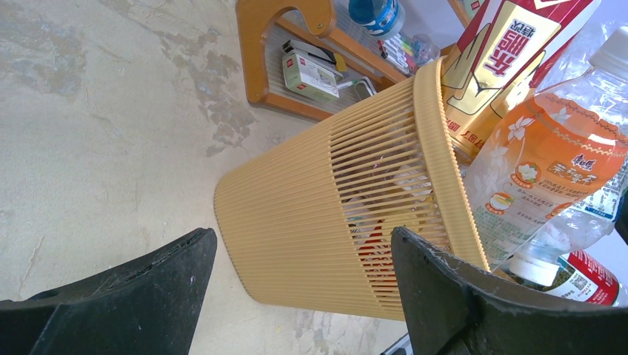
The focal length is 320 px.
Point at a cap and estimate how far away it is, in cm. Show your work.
Location: (532, 269)
Edges: (511, 262), (555, 276)
Size in pixels = √((555 - 511)² + (276 - 262)²) = 46 px
Real size ≈ 3.6 cm
Depth = focal length × real size / size in pixels = 320 × 3.6 / 46 = 25.0 cm
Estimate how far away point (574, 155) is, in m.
0.16
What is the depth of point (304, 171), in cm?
30.7
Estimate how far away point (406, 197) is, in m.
0.24
